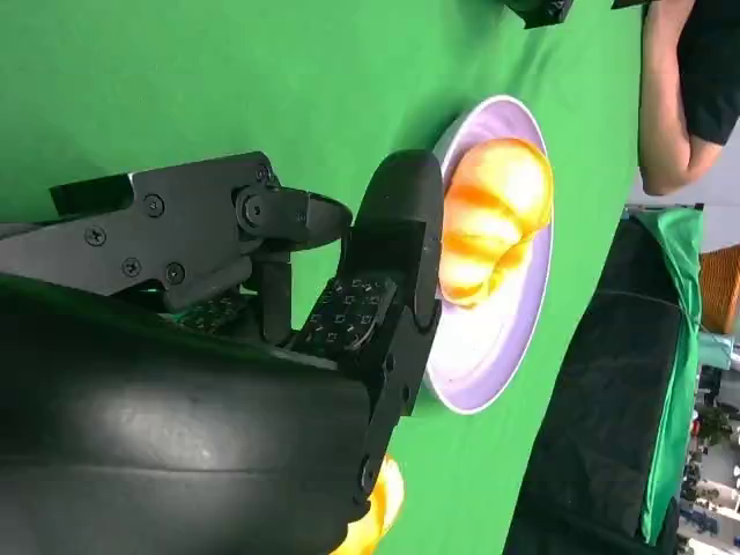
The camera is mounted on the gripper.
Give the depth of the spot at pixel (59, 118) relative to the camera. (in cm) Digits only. 11.4
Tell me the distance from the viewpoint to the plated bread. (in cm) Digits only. 22.2
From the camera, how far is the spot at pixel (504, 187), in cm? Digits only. 22.1
